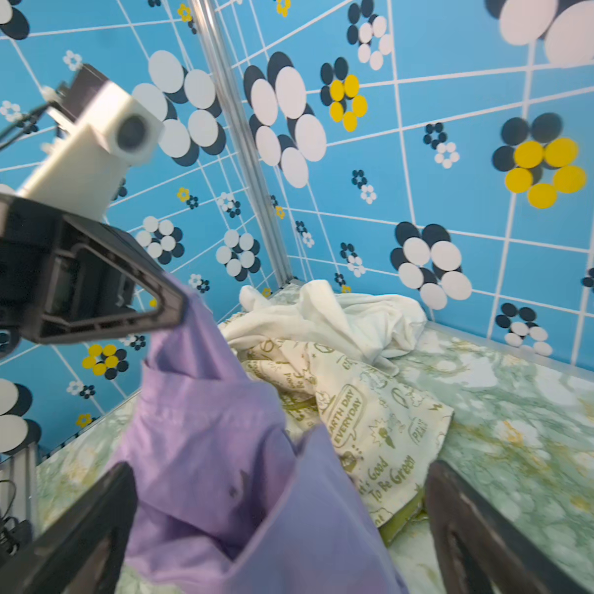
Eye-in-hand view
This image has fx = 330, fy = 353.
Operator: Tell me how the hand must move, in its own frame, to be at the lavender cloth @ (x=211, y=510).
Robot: 1.3in left / 3.1in down / 1.6in forward
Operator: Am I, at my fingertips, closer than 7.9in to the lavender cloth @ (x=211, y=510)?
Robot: yes
